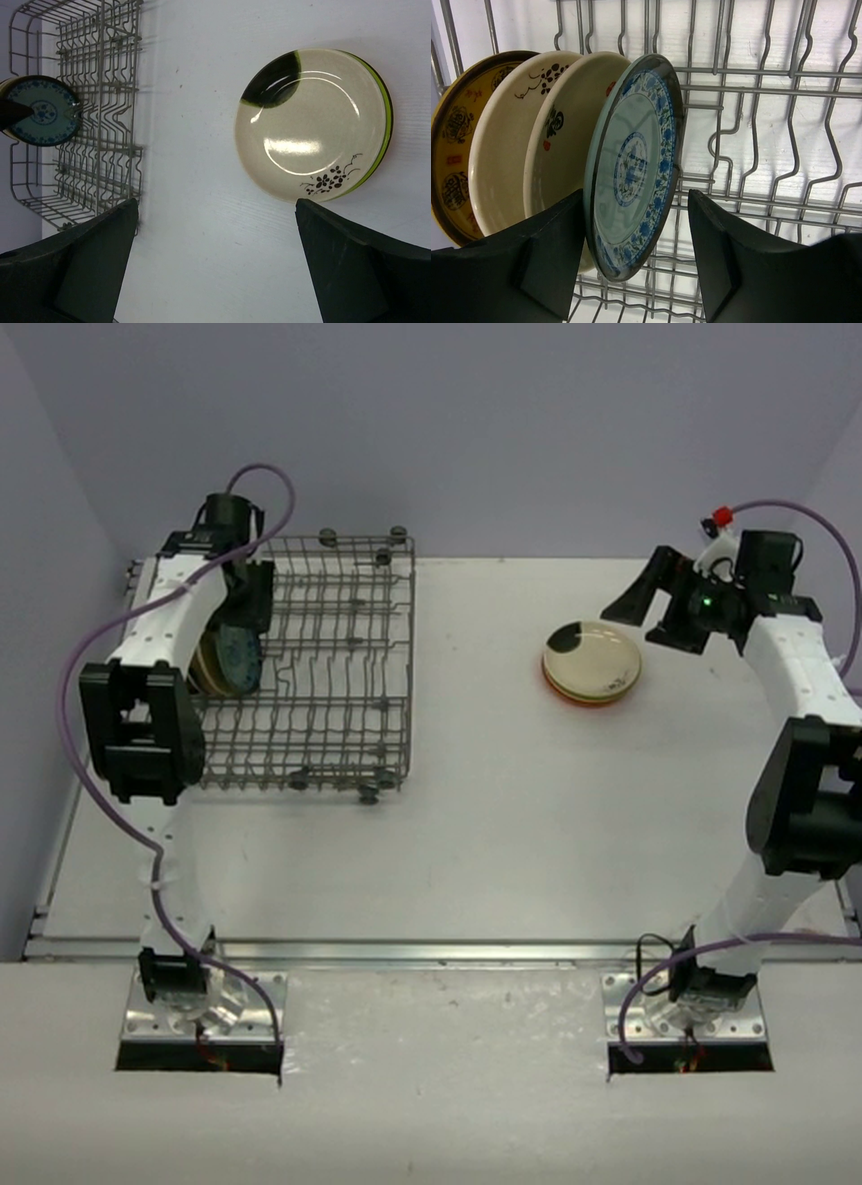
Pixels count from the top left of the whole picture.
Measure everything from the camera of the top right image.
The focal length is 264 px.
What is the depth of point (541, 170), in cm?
13.5
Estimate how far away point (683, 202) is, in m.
0.265
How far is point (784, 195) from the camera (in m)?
0.242
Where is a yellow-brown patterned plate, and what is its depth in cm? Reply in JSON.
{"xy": [451, 135], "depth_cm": 14.7}
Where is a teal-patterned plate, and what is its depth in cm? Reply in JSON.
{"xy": [633, 168], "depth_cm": 18.7}
